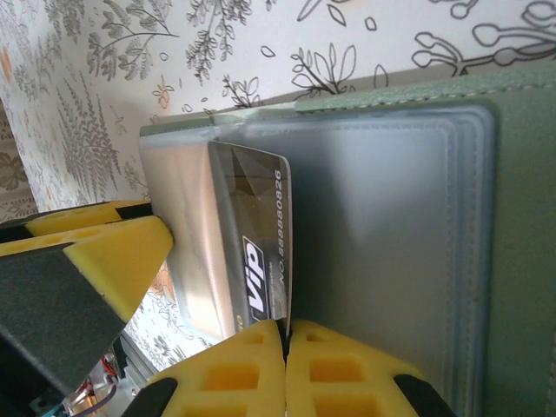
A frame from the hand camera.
Hooking the open grey-green card holder at pixel (391, 218) and towing it leftward across the picture would take it which way, away from the centre or toward the centre? Return JSON.

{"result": "toward the centre"}

If every pixel's y were replaced by height minus y, which side would the open grey-green card holder at pixel (391, 218) land on, left or right? Return JSON.

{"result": "right"}

